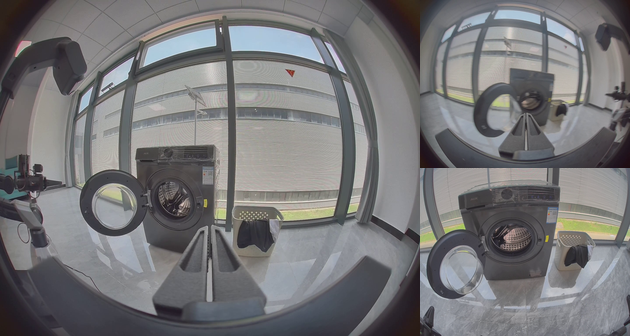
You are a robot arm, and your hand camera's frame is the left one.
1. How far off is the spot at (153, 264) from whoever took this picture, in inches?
24.6 in
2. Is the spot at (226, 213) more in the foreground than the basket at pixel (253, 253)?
no
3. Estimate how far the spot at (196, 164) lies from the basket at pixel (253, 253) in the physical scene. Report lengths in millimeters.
783 mm
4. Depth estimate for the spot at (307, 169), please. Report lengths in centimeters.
100.8 cm
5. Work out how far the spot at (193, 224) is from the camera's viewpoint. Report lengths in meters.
0.724 m
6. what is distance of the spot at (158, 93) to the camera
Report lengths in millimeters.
1311 mm
